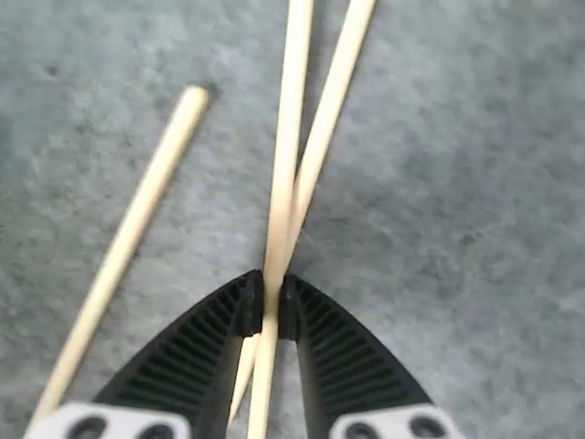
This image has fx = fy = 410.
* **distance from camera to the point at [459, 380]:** 133 mm
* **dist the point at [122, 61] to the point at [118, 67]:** 2 mm
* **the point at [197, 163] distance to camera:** 125 mm
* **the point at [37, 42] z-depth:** 122 mm
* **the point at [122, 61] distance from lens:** 119 mm
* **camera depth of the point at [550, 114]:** 108 mm
